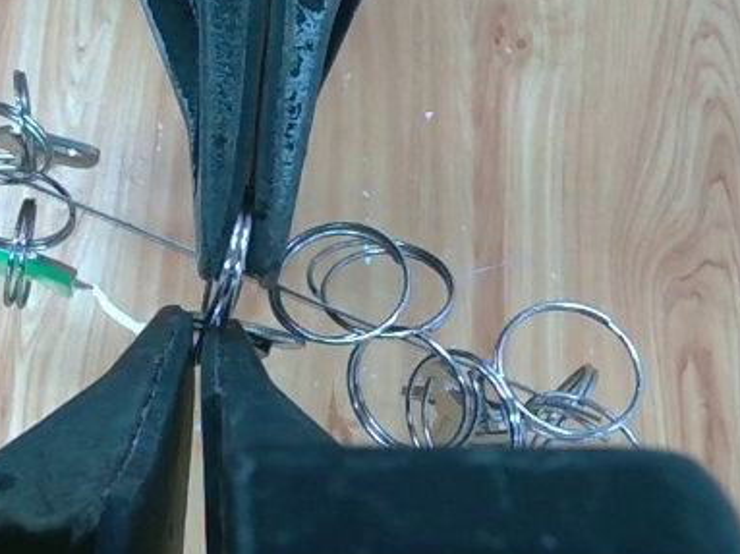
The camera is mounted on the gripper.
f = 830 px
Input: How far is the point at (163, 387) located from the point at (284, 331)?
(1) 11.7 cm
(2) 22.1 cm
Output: (2) 22.1 cm
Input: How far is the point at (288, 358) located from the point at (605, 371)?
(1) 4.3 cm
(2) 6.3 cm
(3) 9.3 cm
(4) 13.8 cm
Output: (4) 13.8 cm
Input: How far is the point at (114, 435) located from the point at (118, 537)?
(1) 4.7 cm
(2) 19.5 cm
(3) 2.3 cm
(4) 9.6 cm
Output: (3) 2.3 cm
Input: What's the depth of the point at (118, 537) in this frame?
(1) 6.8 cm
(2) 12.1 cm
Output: (1) 6.8 cm
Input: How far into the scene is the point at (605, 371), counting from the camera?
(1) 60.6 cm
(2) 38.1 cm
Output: (2) 38.1 cm
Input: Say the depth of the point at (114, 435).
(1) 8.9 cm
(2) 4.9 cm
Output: (1) 8.9 cm
